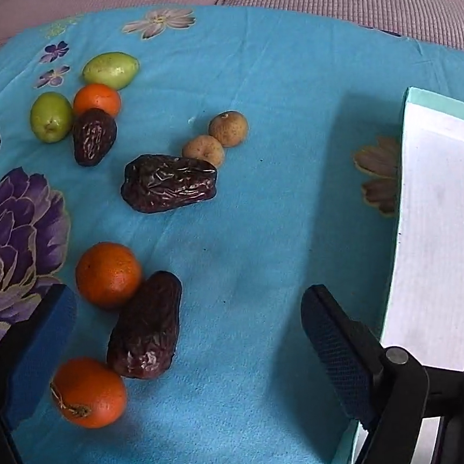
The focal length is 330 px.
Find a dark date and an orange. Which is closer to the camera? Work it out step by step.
Dark date: at (159, 183), depth ≈ 18.4 cm
Orange: at (90, 394), depth ≈ 12.1 cm
Compare the depths: 12.1 < 18.4
Closer: orange
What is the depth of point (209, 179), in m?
0.188
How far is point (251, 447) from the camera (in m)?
0.116
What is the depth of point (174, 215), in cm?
19.7
